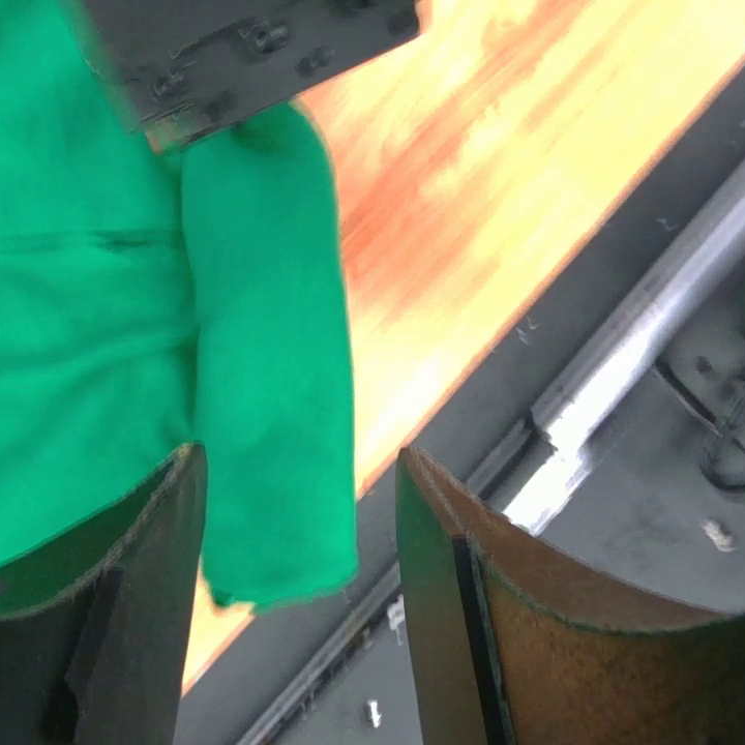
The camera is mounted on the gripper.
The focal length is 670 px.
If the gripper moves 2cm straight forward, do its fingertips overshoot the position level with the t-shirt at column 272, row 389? No
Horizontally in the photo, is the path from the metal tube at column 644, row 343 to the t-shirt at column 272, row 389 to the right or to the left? left
